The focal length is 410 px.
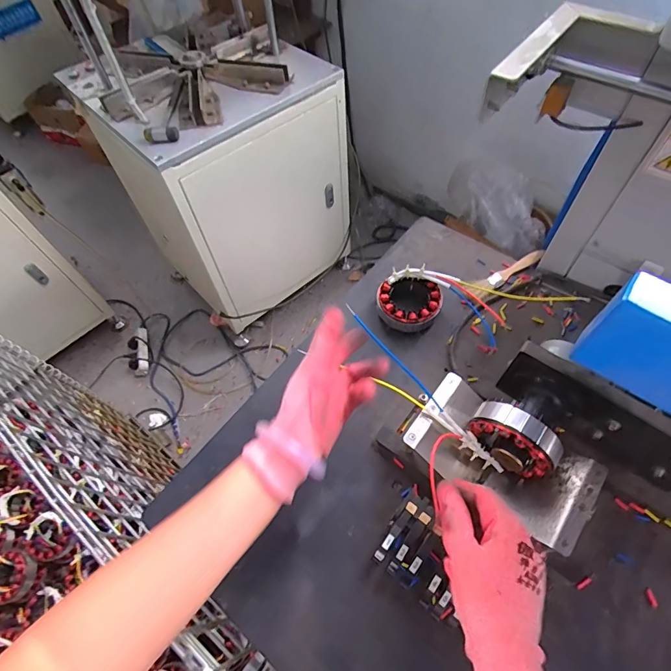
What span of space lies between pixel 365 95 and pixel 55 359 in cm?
154.5

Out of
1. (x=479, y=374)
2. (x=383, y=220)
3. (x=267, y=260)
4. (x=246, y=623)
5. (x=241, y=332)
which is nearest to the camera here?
(x=246, y=623)

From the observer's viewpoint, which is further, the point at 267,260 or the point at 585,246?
the point at 267,260

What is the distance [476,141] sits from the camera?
1.42 m

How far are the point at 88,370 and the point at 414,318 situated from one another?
4.987 feet

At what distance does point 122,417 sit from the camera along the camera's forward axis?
1.19 meters

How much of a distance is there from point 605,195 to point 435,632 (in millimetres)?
512

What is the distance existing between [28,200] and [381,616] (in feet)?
4.72

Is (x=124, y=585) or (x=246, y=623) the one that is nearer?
(x=124, y=585)

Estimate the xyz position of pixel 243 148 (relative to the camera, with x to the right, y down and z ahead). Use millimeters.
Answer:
(-226, -459, 1006)

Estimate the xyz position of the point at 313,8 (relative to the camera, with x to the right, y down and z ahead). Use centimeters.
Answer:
(-7.9, -115.6, 145.0)

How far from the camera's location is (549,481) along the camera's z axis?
41.9 cm

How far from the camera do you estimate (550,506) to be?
40.3 centimetres

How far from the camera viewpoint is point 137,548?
1.001ft

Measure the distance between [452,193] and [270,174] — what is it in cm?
61.2

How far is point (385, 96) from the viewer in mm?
1609

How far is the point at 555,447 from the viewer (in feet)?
1.30

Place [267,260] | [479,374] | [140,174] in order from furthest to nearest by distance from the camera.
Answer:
[267,260] > [140,174] > [479,374]

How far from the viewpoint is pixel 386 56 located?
152.4 cm

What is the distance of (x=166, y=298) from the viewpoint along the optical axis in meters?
1.66

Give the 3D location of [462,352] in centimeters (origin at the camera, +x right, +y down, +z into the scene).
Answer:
(17.1, 2.2, 55.4)

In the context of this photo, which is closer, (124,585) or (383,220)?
(124,585)

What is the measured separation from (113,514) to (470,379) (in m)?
0.51
